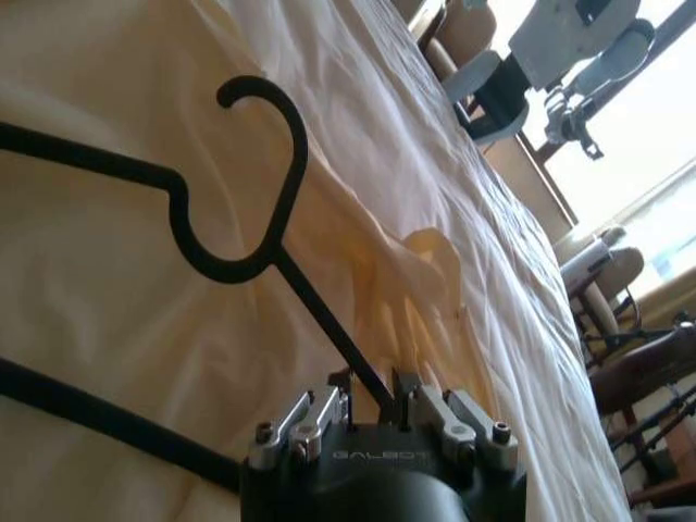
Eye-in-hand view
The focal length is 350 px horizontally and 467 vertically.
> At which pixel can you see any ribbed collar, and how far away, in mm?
I can't find the ribbed collar in this picture.
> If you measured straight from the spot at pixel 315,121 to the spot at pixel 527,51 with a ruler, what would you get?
I'd say 1184 millimetres.
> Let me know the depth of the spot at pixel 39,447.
Somewhere near 145 millimetres.
